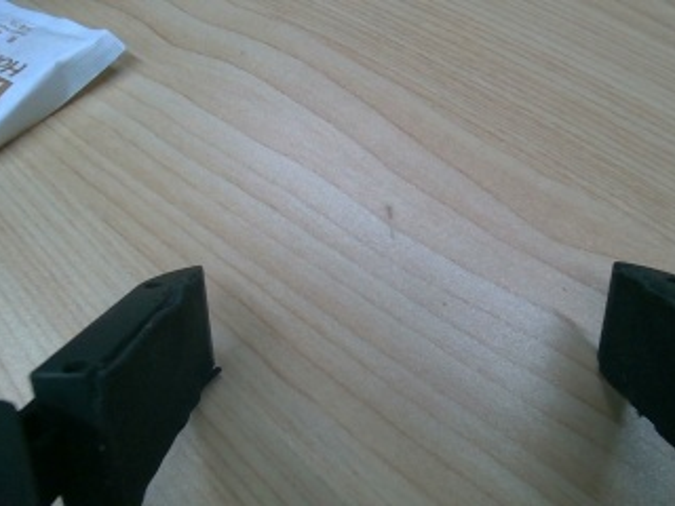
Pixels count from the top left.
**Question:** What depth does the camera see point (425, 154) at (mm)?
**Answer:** 127

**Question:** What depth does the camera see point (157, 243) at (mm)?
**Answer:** 119

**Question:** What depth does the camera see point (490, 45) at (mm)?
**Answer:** 148

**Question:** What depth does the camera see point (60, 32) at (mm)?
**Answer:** 145

